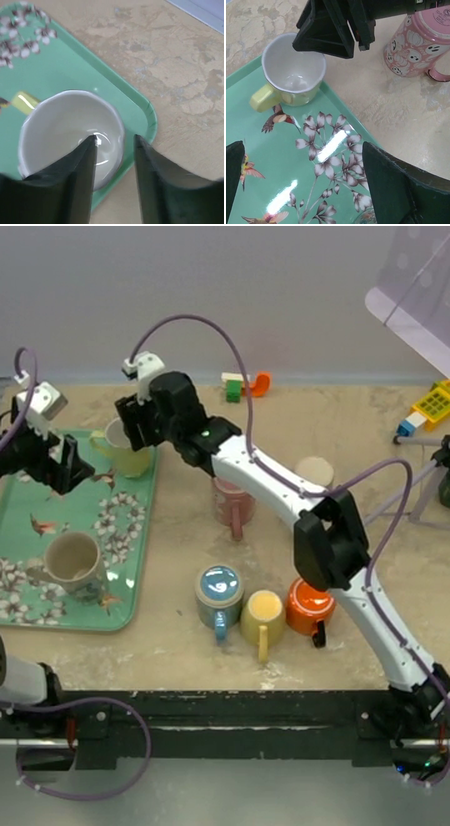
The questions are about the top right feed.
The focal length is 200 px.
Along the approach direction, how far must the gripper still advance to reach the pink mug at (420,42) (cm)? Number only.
18.9
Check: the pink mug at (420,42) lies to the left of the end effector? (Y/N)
N
